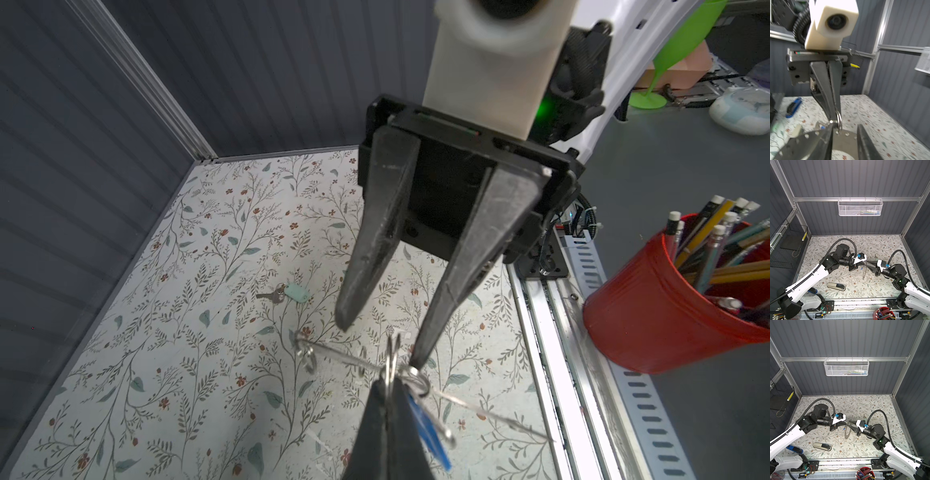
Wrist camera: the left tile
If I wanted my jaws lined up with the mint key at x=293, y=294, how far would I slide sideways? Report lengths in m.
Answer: Left 0.149 m
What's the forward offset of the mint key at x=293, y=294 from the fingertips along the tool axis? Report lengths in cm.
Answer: About 30.9 cm
